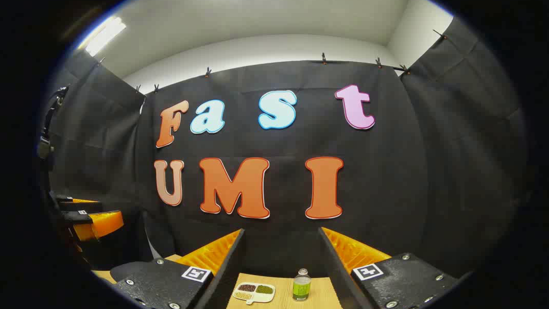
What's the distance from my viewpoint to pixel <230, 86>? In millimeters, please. Pixel <230, 86> sits about 844 millimeters away.
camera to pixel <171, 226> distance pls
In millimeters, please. It's 721 millimeters away.
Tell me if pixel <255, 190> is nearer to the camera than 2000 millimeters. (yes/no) yes
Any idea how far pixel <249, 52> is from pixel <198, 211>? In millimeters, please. They're about 1584 millimeters apart.
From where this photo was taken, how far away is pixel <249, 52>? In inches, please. Estimated at 51.8 inches.
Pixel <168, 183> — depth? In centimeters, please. That's 76.4 centimeters.
